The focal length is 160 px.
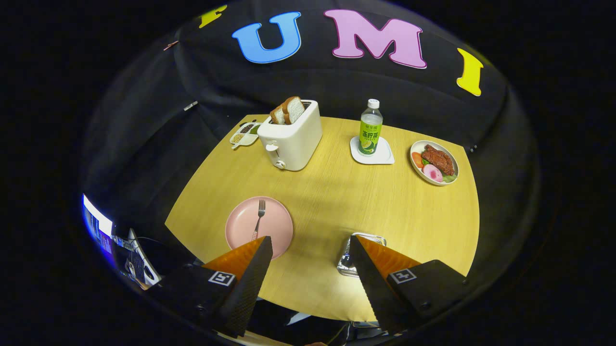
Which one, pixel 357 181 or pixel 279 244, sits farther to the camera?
pixel 357 181

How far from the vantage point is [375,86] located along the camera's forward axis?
47.8 centimetres

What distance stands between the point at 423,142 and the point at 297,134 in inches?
18.15

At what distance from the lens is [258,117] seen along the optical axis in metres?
0.775

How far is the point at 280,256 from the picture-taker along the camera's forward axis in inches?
13.36

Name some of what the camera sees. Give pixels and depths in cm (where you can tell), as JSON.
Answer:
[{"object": "lit screen", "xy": [98, 223]}, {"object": "silver fork", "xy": [260, 214], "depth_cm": 41.3}, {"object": "white toaster", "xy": [293, 137], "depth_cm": 38.2}, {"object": "pink plate", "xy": [276, 226], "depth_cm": 38.7}, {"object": "white coaster", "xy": [383, 156], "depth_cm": 47.1}, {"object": "green-labelled bottle", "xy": [370, 127], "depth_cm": 38.2}]

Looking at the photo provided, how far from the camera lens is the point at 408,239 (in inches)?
12.49

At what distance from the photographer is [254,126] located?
0.687m

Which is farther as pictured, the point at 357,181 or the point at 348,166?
the point at 348,166

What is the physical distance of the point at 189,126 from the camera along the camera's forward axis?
74.5 centimetres

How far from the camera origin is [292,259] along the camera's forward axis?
332 millimetres

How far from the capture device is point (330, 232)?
1.198ft

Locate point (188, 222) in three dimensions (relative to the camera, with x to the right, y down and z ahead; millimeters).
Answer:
(-442, 175, 418)

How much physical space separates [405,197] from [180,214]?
0.784m

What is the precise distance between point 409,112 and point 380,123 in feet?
1.059

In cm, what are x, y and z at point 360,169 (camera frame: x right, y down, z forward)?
(14.8, -3.5, 47.0)

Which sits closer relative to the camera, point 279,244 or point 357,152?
point 279,244

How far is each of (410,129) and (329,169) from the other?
48.1cm
